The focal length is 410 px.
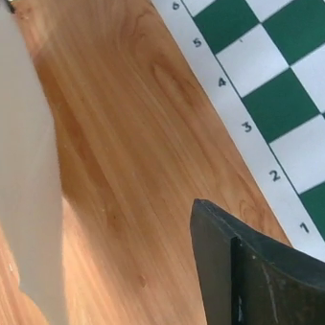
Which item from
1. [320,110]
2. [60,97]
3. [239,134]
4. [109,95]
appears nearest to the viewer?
[320,110]

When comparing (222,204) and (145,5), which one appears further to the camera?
(145,5)

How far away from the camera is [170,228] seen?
0.310 meters

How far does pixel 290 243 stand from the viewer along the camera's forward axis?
27.4 centimetres

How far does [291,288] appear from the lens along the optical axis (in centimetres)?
7.2

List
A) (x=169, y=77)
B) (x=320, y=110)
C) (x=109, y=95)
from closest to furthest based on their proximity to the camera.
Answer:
(x=320, y=110), (x=169, y=77), (x=109, y=95)

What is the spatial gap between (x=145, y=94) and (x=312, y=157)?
5.12 inches

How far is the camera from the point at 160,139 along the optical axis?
1.045 ft

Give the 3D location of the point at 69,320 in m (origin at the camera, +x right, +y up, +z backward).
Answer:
(-0.079, -0.134, -0.344)

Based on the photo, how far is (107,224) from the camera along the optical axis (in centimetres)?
33.4

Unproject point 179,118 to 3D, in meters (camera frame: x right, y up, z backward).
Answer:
(0.011, 0.033, -0.313)

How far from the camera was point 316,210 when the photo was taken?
0.268m

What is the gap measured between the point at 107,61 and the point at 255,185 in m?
0.160

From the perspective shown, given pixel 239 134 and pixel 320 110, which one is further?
pixel 239 134

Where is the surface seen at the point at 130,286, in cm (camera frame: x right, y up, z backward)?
(-2.6, -9.6, -32.2)

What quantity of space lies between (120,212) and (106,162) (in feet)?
0.141

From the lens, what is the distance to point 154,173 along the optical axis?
31.9 centimetres

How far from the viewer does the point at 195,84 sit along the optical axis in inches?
12.17

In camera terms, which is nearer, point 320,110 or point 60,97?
point 320,110

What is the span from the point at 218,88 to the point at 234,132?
3.4 cm

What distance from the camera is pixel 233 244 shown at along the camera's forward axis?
0.101 m

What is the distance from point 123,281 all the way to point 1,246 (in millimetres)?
140

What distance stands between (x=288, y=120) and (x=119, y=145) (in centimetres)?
12.9
